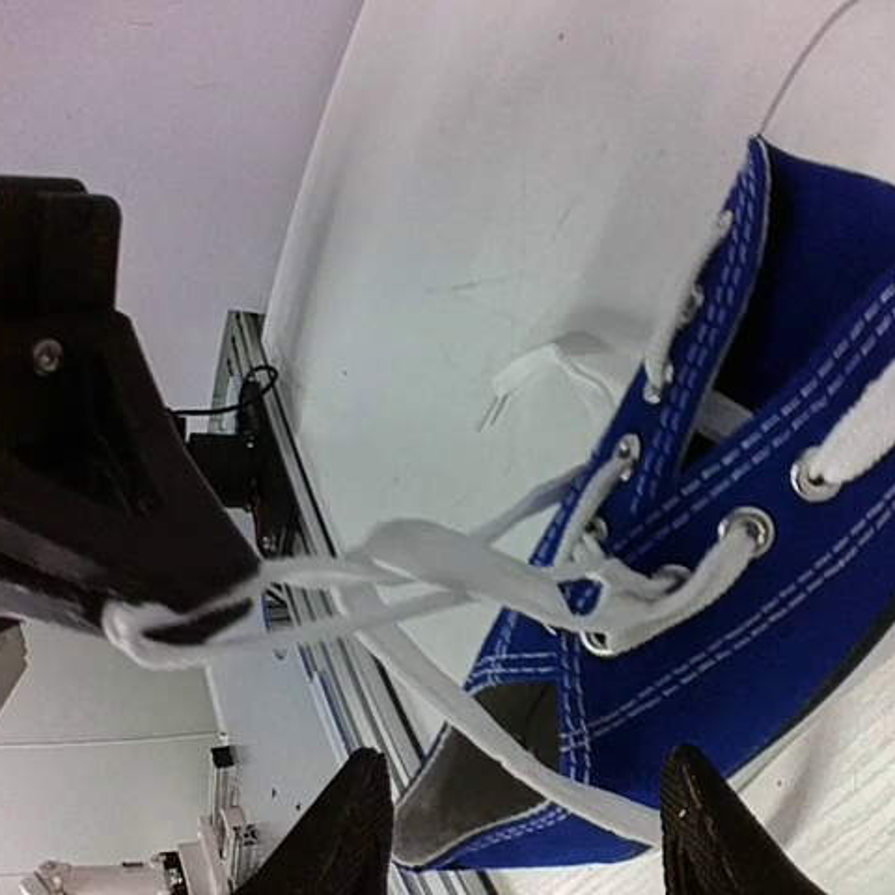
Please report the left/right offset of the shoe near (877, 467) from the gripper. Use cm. right: 5.6cm
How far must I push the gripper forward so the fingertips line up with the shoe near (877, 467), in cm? 2.4cm
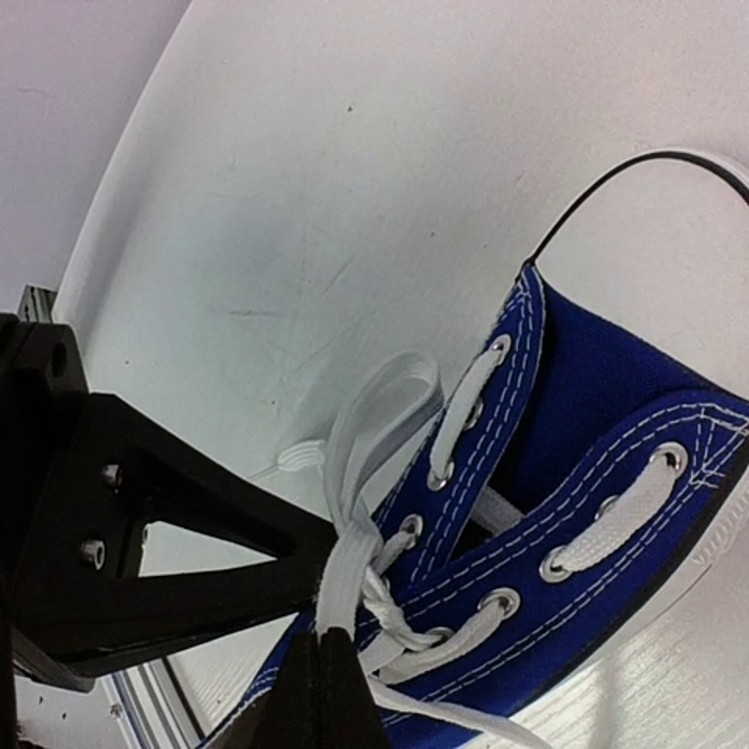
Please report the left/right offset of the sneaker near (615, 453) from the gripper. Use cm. right: 6.1cm
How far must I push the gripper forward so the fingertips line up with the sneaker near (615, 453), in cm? 2.3cm
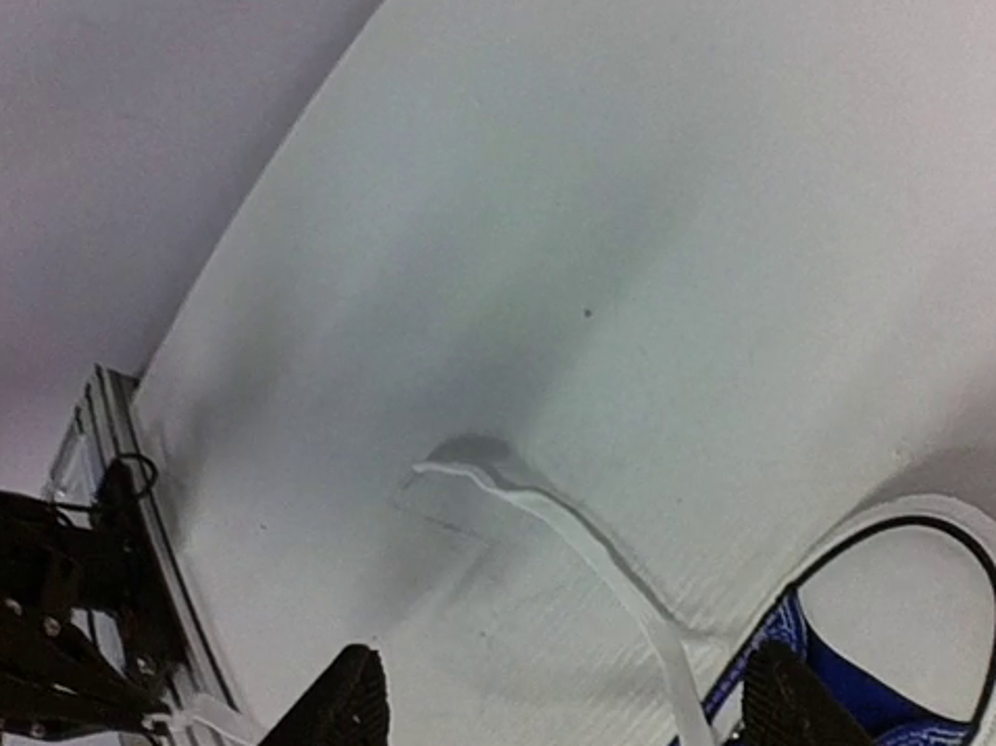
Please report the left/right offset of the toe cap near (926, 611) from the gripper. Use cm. right: 9.9cm
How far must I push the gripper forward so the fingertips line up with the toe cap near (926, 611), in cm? 5.5cm
